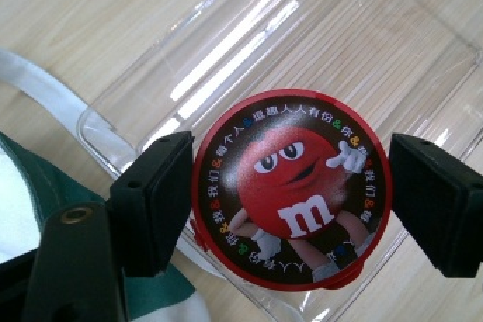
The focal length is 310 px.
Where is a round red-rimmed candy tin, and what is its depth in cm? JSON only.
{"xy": [292, 173], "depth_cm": 9.6}
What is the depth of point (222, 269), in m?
0.22
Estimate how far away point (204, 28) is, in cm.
24.3
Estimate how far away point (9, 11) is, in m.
0.23
